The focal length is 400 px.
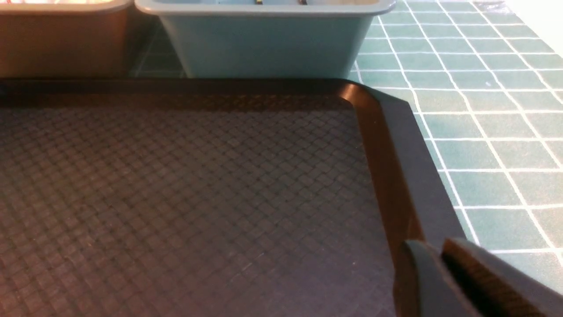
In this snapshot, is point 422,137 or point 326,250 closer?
point 326,250

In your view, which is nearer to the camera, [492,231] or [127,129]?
[492,231]

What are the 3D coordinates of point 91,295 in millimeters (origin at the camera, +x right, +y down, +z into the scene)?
(-117, 76, 236)

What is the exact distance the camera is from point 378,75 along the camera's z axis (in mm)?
433

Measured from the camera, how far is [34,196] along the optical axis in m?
0.293

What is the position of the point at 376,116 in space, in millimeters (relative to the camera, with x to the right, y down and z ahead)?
(74, -42, 341)

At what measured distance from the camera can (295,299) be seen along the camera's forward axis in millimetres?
236

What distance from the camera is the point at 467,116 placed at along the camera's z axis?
38.1 centimetres

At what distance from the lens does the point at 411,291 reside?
0.088 meters

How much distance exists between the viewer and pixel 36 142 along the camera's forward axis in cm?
33.7

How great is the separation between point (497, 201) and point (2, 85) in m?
0.453

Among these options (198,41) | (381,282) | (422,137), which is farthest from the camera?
(198,41)

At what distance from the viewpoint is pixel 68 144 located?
335 mm

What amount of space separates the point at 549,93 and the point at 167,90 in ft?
1.263

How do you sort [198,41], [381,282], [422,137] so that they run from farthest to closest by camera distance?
[198,41] > [422,137] > [381,282]

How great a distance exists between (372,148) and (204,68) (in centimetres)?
18.2

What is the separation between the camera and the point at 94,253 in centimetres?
25.8

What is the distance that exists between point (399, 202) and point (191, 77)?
0.246 meters

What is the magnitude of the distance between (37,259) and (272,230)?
0.150m

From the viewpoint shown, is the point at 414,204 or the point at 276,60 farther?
the point at 276,60

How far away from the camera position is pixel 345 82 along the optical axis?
0.392 meters

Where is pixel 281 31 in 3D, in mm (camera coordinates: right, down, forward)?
(-7, -118, 352)

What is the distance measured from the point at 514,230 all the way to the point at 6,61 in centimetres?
46.2
